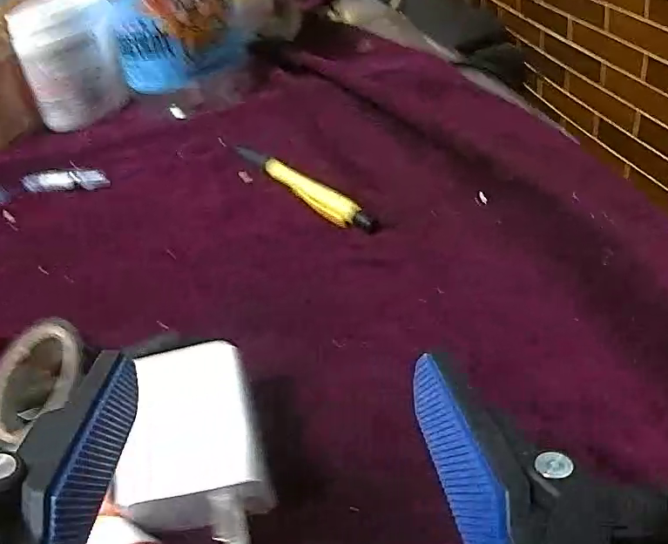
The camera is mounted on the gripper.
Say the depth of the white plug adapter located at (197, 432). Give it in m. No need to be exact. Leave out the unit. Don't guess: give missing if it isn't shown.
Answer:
0.16
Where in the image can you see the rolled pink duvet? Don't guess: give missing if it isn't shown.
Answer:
missing
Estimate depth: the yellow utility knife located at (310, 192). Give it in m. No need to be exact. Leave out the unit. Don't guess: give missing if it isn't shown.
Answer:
0.28
